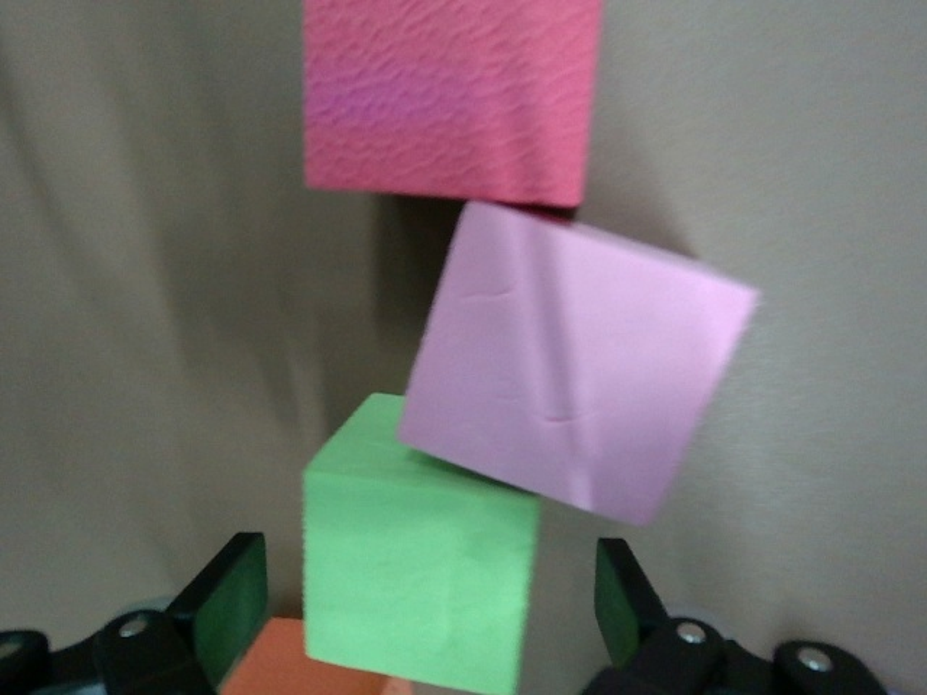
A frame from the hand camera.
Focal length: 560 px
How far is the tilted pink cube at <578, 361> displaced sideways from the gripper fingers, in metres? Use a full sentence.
The left/right displacement of the tilted pink cube at <578, 361> relative to the tool tip is 0.035 m right.
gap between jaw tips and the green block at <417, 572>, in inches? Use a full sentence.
Measured at the fingertips, my distance to the green block at <417, 572> is 0.8 in.
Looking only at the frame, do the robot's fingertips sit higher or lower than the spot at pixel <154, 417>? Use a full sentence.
The robot's fingertips are lower in the frame.
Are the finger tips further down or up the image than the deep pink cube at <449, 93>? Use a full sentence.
The finger tips are further down in the image.
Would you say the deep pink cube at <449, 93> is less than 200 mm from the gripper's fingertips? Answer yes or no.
Yes
